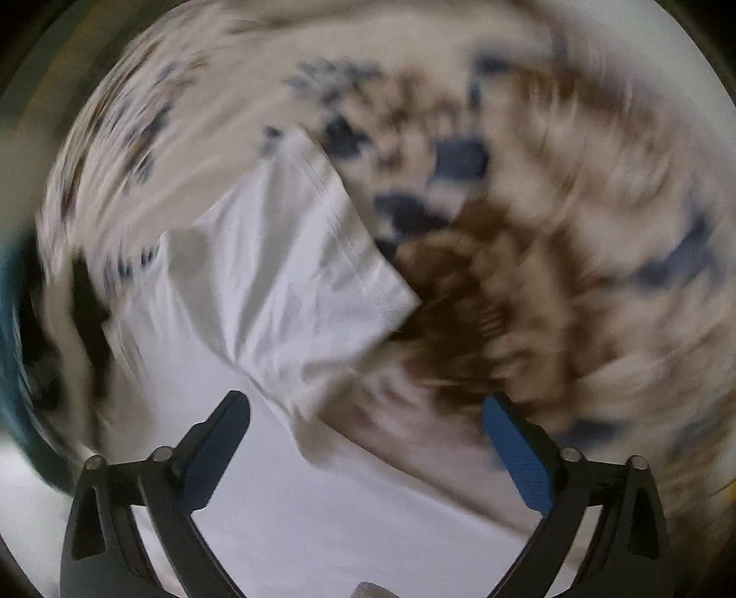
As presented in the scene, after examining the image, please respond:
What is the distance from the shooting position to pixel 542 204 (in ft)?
0.458

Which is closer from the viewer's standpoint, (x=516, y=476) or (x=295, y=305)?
(x=516, y=476)

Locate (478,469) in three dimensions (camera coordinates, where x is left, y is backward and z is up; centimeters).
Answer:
(-7.2, -15.0, -10.0)

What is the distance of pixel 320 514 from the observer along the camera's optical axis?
18.0 cm

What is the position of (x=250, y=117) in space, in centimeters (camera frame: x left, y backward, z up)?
(9.5, -18.3, 16.3)

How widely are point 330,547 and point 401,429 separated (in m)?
0.139

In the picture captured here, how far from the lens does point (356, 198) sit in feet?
0.556

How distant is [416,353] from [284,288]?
3.68 inches

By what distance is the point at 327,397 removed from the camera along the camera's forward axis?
17.4 centimetres

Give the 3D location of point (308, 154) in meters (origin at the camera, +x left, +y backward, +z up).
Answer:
(0.039, -0.174, 0.109)

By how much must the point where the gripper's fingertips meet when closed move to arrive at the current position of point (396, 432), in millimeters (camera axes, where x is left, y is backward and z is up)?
(-19, -37, -39)

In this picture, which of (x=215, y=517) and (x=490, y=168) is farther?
(x=215, y=517)

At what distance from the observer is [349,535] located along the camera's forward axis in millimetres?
174

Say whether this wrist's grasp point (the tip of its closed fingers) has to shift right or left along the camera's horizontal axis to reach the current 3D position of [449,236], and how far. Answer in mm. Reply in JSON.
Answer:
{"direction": "right", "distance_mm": 48}

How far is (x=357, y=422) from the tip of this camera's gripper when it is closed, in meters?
0.056

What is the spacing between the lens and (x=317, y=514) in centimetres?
18.1

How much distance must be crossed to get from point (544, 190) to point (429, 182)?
7.4 centimetres

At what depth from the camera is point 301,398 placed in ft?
0.582

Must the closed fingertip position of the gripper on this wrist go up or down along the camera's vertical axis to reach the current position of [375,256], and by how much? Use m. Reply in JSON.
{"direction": "up", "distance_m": 0.068}

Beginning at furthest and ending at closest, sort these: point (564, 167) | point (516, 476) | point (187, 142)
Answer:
point (187, 142)
point (564, 167)
point (516, 476)

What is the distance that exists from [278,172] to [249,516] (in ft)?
0.978

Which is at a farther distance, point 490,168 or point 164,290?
point 164,290

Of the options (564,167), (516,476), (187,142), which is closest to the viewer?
(516,476)

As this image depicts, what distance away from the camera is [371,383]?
0.171 meters

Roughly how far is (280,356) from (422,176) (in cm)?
14.7

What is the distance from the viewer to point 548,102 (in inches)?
4.90

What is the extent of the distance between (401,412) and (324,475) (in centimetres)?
7.5
